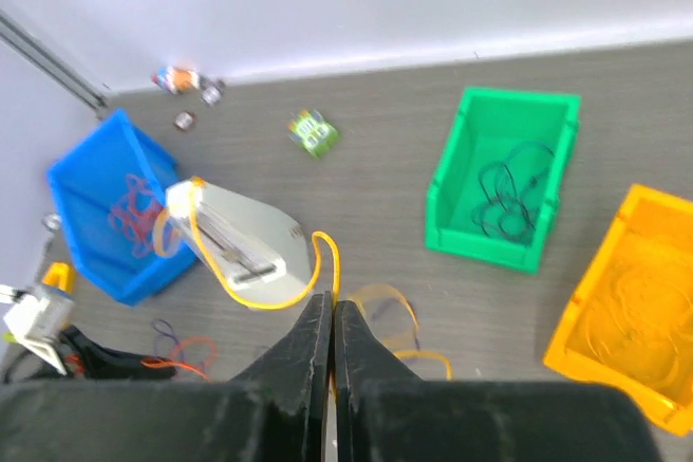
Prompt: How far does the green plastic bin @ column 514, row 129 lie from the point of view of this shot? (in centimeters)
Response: 52.6 centimeters from the camera.

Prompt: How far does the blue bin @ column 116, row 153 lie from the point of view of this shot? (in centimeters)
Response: 69.6 centimeters from the camera.

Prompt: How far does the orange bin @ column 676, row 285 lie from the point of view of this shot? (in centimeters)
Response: 43.4 centimeters from the camera.

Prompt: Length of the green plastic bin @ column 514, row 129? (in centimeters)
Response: 18.5 centimeters or so.

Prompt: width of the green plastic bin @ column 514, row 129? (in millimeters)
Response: Roughly 119 millimeters.

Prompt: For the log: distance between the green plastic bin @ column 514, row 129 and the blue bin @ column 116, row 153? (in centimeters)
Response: roughly 57.1 centimeters

